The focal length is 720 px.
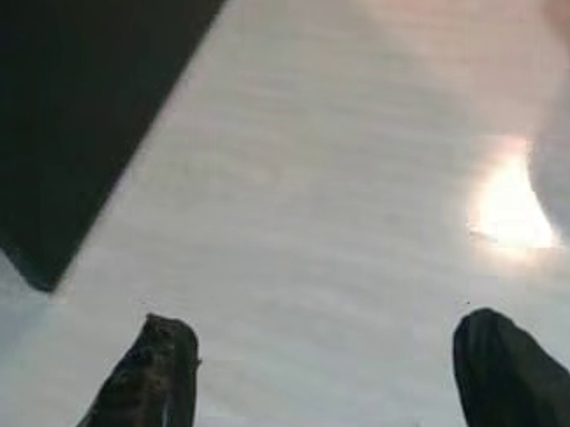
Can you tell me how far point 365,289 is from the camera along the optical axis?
0.917 meters

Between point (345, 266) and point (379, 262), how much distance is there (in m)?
0.043

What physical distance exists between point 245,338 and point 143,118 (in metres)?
0.419

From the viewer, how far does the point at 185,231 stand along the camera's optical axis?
3.309ft

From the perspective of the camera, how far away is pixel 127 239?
3.309 feet

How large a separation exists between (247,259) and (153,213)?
16.6cm

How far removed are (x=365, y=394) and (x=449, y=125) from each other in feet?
1.451

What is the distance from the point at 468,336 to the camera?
0.105 m

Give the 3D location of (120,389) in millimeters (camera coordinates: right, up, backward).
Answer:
(-19, -20, -80)

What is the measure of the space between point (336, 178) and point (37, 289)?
0.441 metres

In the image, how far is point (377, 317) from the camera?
89.0cm

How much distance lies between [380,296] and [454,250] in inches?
4.56

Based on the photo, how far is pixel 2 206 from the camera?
0.854 meters

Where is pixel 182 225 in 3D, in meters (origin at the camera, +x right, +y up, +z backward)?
(-0.146, -0.019, -1.014)

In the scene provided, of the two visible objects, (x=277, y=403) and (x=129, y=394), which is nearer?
(x=129, y=394)

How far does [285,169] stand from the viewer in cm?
106.2

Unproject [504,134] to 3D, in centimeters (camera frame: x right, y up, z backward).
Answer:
(30.9, 11.0, -105.5)

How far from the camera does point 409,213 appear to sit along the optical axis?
98.2cm

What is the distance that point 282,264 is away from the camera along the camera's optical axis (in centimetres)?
95.3
